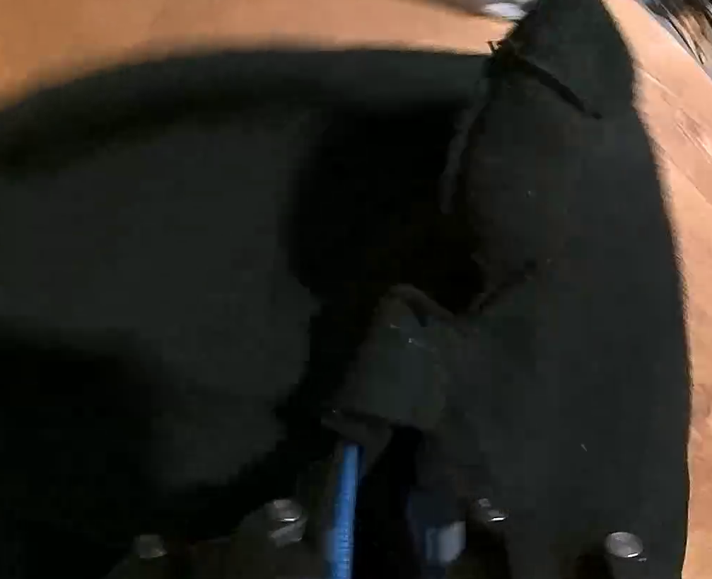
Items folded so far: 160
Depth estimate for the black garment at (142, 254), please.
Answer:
14.3 cm
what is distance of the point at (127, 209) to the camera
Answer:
14.4 cm
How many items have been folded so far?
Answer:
160 items
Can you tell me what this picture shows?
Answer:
It shows a close-up of dark, nearly black fabric on a brown surface, with a thin blue object and some shiny metal fasteners at the bottom edge.
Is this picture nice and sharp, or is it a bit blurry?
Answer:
It is rather blurry, and the dark areas show little detail.
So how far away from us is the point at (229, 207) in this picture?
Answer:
15.1 cm
